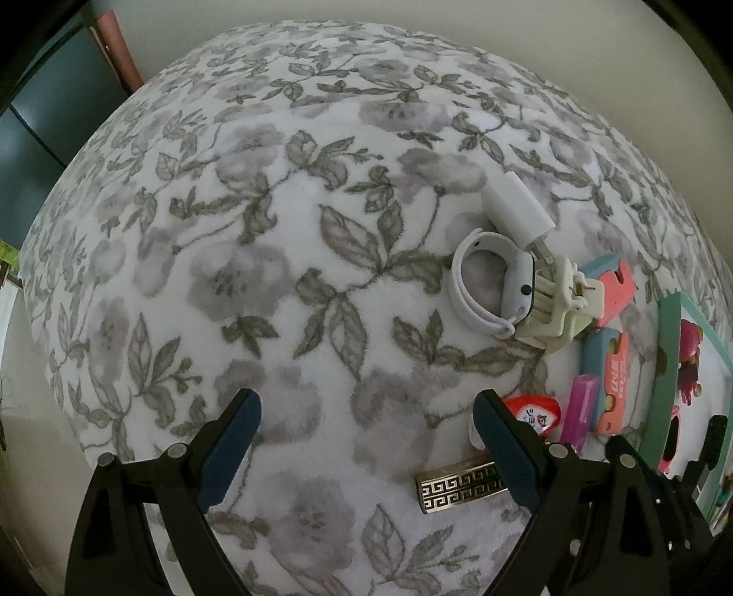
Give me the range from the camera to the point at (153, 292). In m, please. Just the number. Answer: 0.163
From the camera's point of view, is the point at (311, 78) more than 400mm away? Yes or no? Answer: no
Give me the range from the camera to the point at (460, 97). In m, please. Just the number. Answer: 0.211
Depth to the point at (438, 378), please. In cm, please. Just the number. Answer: 14.8
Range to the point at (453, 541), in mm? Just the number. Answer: 122
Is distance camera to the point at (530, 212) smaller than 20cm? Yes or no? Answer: yes
